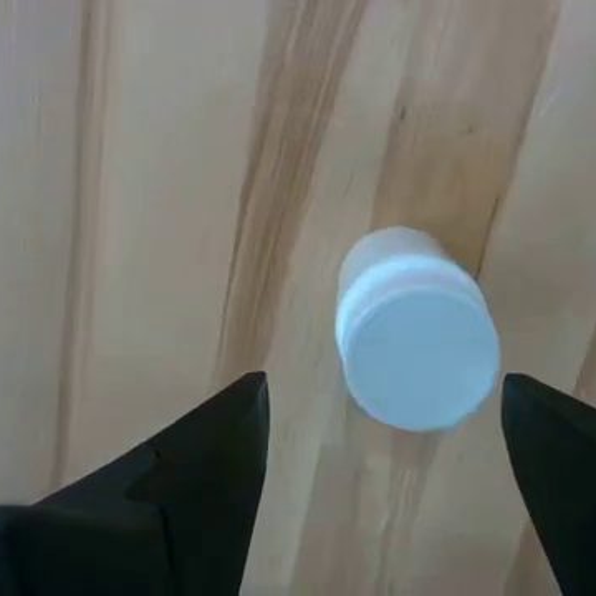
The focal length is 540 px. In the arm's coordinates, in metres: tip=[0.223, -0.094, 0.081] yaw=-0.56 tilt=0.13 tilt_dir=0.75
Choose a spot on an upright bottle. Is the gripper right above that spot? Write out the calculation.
Upright bottle: at (416, 333)
Where the gripper would land: (378, 360)
Offset right in the image ≈ 0.010 m
Offset up in the image ≈ 0.006 m
Image right, in the arm's axes = (cos(yaw), sin(yaw)) = (cos(-0.56), sin(-0.56)) = (0.847, -0.531)
Image up, in the arm's axes = (-sin(yaw), cos(yaw)) = (0.531, 0.847)
Move = offset right × image right + offset up × image up = 0.010 × (0.847, -0.531) + 0.006 × (0.531, 0.847) = (0.012, 0.000) m
Target = tip + move = (0.223, -0.094) + (0.012, 0.000) = (0.235, -0.094) m
Length of the move = √(0.012² + 0.000²) = 0.012 m
Lined up (within 0.02 m)? 0.012 < 0.02, so yes
